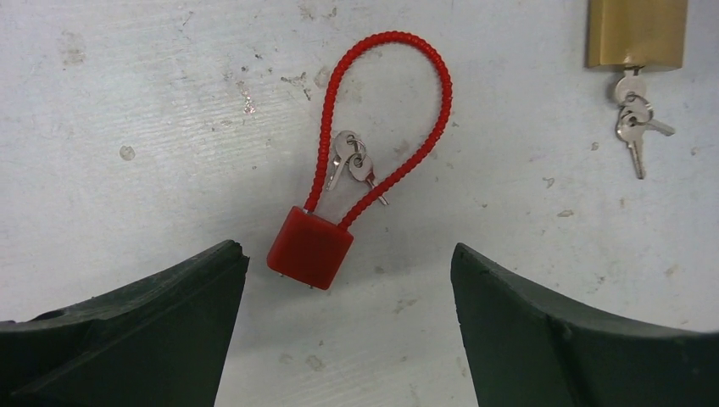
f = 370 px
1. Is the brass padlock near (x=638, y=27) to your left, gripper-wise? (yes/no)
no
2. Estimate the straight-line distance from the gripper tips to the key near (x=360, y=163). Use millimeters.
About 60 millimeters from the key near (x=360, y=163).
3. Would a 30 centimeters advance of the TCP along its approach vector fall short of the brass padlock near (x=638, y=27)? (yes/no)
no
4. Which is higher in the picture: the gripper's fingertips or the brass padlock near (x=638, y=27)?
In the picture, the brass padlock near (x=638, y=27) appears higher than the gripper's fingertips.
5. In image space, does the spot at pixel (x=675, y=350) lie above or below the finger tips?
In the image, the spot at pixel (x=675, y=350) is below the finger tips.
